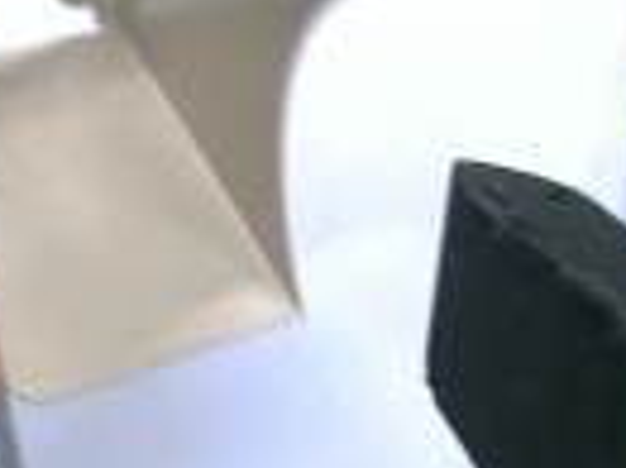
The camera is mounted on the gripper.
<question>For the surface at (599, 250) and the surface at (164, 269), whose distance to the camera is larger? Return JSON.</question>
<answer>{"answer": "surface at (164, 269)"}</answer>
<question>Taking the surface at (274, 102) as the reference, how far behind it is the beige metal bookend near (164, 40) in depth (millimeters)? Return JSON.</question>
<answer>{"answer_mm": 56}</answer>
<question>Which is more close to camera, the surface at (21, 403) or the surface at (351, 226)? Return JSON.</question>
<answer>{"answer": "surface at (21, 403)"}</answer>
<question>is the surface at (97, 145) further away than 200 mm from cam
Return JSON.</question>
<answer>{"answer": true}</answer>
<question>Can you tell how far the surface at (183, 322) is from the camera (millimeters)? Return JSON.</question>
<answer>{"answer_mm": 288}</answer>
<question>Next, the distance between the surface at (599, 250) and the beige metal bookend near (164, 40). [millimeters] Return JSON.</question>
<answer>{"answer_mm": 252}</answer>
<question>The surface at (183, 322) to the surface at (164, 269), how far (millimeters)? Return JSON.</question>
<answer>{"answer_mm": 19}</answer>
